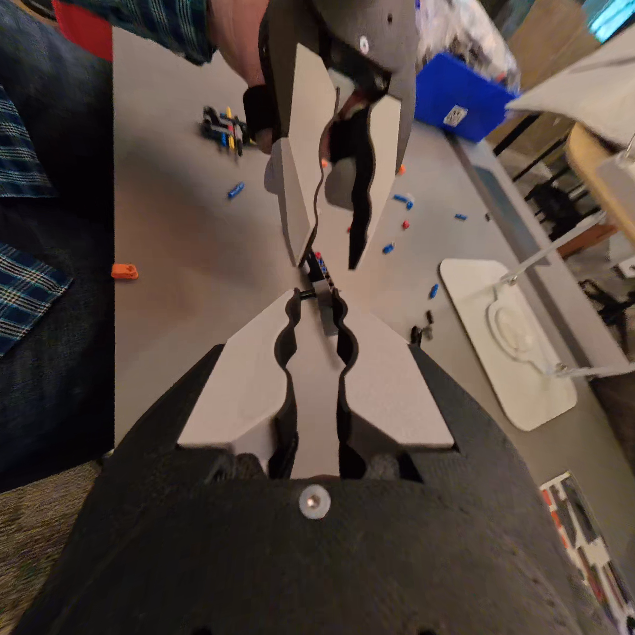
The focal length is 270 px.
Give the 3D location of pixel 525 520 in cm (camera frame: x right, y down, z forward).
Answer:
(4.0, 3.9, 5.1)

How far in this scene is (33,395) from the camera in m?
0.182

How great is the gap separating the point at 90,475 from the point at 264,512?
87.5 cm

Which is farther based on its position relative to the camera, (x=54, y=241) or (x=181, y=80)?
(x=181, y=80)

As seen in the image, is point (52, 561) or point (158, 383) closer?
point (158, 383)

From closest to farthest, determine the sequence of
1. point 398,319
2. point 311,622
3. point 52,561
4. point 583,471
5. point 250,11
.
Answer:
1. point 311,622
2. point 250,11
3. point 398,319
4. point 583,471
5. point 52,561

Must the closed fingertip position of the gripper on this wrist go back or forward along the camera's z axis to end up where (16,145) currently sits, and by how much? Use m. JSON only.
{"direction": "forward", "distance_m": 0.085}

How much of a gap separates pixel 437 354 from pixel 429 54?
0.560 metres

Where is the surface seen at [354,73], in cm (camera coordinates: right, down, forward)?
(2.1, -13.8, 15.1)

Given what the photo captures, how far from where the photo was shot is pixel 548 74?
7.570 ft

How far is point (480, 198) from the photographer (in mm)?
512

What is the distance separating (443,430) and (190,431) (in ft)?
0.205

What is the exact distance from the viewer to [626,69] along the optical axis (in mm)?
266

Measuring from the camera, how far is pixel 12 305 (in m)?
0.181

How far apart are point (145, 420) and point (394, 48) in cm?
20.9

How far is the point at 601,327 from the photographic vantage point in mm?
497

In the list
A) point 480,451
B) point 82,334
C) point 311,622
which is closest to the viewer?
point 311,622

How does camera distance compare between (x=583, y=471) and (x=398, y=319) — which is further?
(x=583, y=471)

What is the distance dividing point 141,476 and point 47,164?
1.215 ft

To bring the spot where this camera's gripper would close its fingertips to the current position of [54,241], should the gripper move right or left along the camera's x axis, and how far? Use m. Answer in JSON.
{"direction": "left", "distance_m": 0.218}

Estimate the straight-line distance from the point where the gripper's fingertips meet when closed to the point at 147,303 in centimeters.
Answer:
13.0

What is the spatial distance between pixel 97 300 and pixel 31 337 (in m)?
0.046

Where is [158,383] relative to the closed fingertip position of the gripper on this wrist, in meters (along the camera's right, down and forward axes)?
(-0.105, 0.058, 0.023)

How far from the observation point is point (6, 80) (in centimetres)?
24.4

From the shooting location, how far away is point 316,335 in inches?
9.44

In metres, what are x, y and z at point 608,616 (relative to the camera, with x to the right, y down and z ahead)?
(0.265, 0.272, 0.243)

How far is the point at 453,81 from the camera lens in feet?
1.571
